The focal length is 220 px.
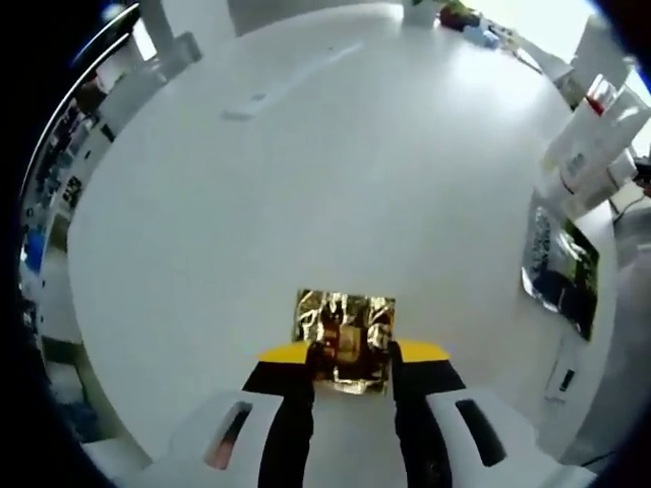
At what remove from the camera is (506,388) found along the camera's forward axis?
105 millimetres

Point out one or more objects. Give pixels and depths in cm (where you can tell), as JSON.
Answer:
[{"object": "white table", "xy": [304, 183], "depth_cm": 16.2}, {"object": "crinkled gold foil sachet", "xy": [344, 327], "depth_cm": 12.2}, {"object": "dark green sachet", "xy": [560, 266]}]

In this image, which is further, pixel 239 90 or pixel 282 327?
pixel 239 90

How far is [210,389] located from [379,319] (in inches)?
5.47

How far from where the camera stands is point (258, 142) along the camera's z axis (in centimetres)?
18.1

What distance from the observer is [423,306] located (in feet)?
0.427

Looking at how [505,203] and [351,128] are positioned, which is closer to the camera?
[505,203]

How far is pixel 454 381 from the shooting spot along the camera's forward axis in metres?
0.065

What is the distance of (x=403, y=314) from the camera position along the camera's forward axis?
129 millimetres

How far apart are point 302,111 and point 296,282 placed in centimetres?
17.9

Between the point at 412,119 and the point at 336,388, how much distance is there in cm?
24.0

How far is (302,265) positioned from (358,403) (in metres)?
0.099

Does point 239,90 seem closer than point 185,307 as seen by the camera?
No

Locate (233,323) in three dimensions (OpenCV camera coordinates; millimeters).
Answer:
(-78, 52, 130)

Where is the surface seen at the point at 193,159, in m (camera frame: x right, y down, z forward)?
(-0.172, -0.103, 0.183)

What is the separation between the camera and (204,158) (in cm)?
18.1

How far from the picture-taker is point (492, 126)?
18.7 cm

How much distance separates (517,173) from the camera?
0.164m
